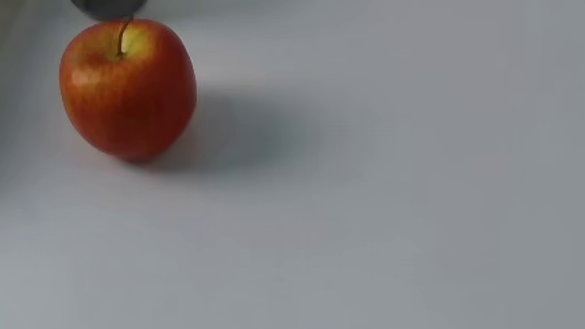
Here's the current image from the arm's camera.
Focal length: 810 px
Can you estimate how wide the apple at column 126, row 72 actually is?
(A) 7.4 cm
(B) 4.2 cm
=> (A) 7.4 cm
